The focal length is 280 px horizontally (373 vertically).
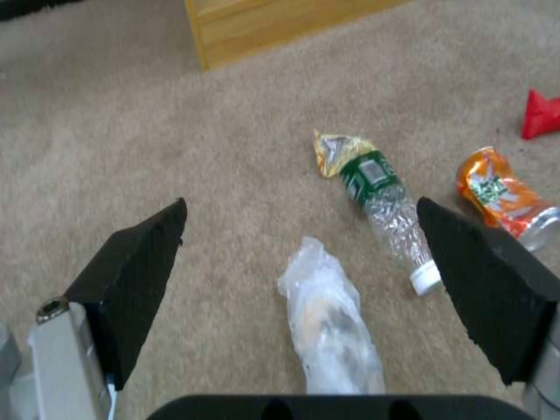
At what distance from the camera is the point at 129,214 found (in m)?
0.350

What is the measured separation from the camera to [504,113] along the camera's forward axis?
0.365 meters

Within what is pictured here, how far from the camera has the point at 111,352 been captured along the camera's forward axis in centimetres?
7.7

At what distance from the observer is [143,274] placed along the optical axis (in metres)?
0.092
